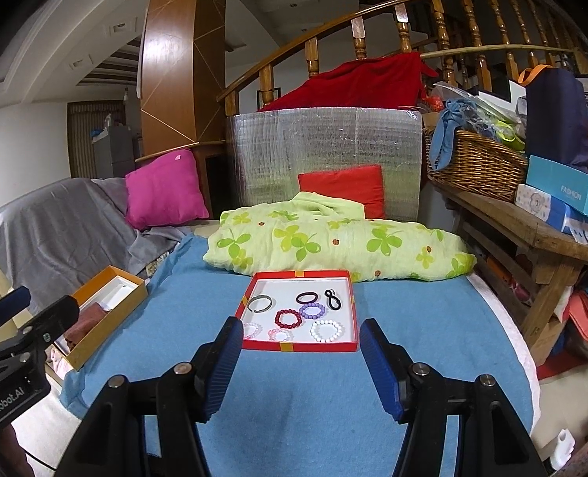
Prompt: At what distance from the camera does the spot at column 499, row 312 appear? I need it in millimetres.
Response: 459 millimetres or so.

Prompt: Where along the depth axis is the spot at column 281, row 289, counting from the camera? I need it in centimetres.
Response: Maybe 64.6 centimetres.

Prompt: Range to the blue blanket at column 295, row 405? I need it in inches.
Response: Depth: 13.0 inches.

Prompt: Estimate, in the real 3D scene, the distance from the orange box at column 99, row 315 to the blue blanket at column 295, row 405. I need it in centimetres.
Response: Around 59.0 centimetres.

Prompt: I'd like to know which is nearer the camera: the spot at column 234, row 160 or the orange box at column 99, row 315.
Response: The orange box at column 99, row 315, I think.

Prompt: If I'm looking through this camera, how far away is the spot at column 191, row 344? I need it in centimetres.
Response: Its depth is about 47.1 centimetres.

